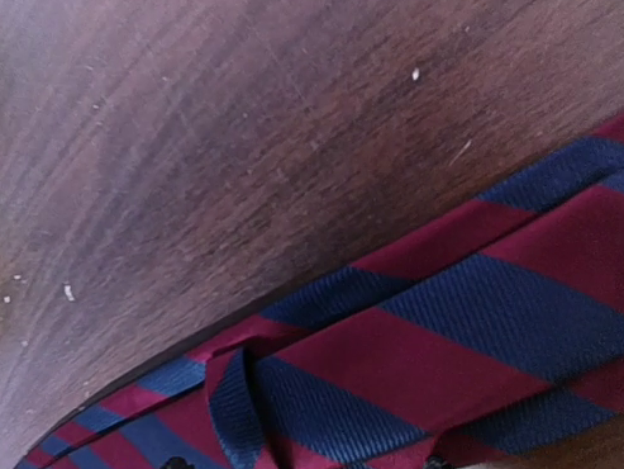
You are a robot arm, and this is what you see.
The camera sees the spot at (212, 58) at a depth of 11.7 cm.
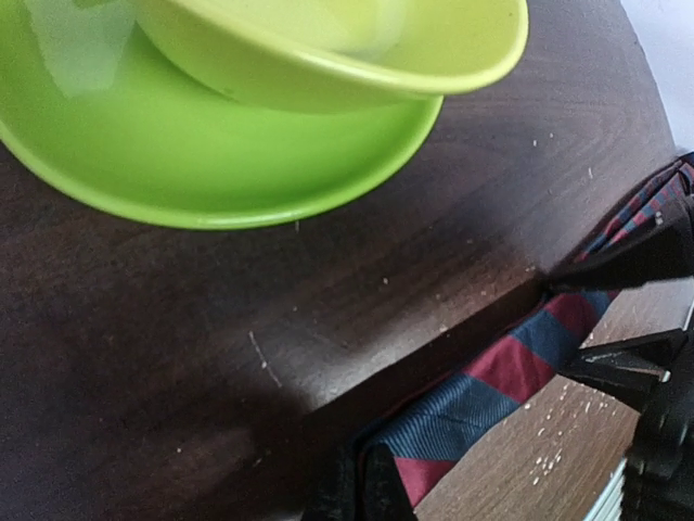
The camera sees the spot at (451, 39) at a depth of 8.9 cm.
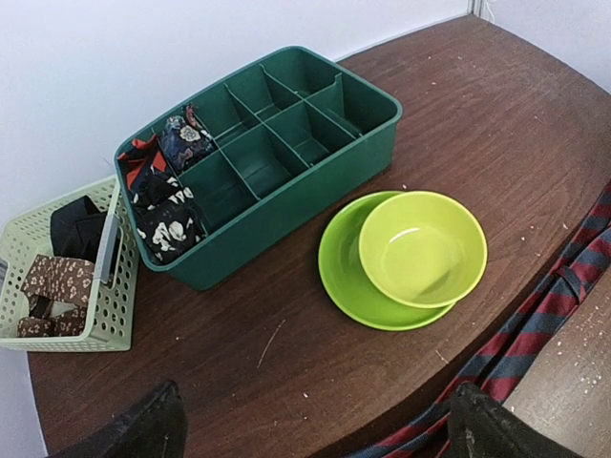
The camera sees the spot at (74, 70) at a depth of 31.3 cm.
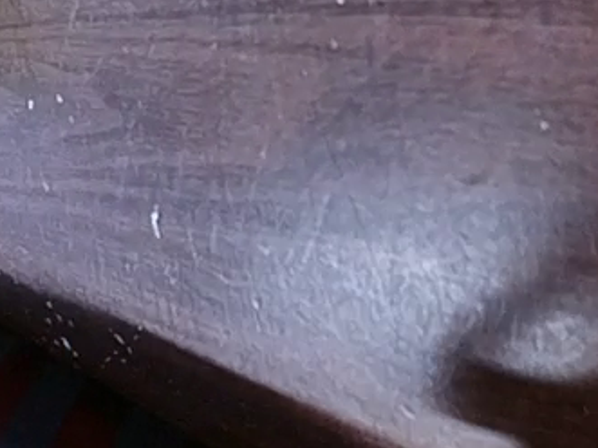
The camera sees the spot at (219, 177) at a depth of 12.2 cm.
